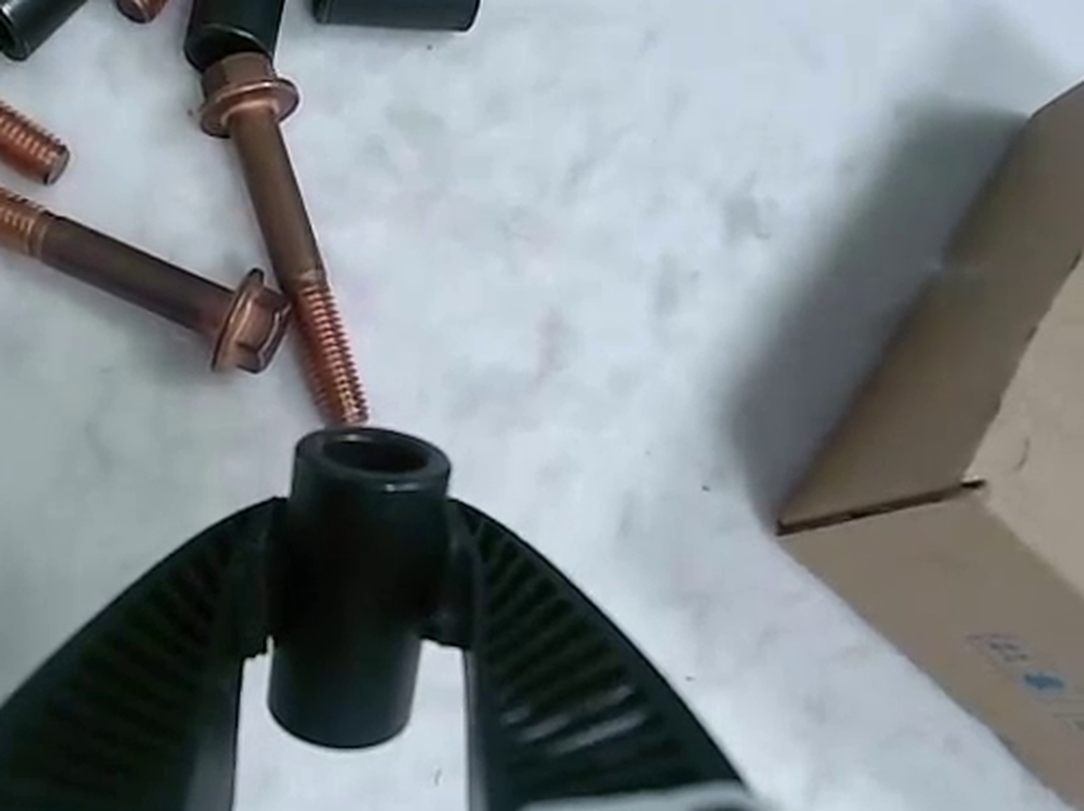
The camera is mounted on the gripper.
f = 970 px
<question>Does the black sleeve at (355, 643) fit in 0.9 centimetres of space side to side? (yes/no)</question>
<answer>no</answer>
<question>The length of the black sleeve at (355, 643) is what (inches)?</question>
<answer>Best guess, 1.7 inches.</answer>
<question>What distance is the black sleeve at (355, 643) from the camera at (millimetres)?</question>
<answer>Its depth is about 122 millimetres.</answer>
